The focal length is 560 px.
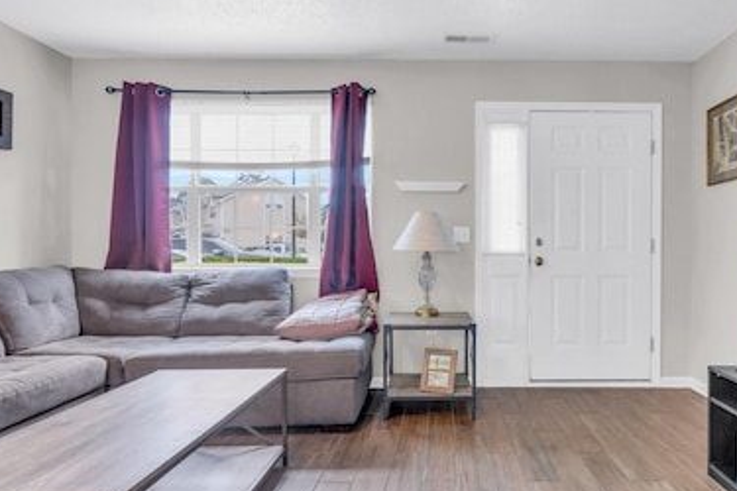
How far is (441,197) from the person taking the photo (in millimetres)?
4104

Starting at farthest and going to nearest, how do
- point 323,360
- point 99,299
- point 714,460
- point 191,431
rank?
1. point 99,299
2. point 323,360
3. point 714,460
4. point 191,431

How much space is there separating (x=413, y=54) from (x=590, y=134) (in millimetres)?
1417

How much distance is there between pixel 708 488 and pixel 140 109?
4.17m

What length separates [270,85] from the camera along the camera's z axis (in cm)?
424

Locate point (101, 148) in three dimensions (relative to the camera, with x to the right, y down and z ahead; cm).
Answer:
(-192, -72, 440)

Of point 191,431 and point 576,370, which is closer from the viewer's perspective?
point 191,431

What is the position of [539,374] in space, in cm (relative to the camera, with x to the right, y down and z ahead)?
(127, 94, 404)

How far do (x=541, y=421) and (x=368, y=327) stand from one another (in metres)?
1.21

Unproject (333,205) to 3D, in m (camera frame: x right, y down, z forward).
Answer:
(-0.23, -0.29, 4.06)

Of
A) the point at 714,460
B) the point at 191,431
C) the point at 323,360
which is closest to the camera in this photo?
the point at 191,431

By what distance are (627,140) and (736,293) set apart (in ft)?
4.38

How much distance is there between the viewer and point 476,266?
160 inches

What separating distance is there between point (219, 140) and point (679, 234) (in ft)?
11.5

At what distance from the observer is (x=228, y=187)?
14.4ft

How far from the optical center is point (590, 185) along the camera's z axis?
13.0ft

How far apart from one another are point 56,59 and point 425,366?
11.0 feet

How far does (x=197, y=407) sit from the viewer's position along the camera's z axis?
2221mm

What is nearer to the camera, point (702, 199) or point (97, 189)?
point (702, 199)

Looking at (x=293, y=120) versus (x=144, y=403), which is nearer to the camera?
(x=144, y=403)

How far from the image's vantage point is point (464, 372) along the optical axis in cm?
407

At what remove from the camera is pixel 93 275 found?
4051 mm

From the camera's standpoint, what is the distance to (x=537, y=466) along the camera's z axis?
106 inches
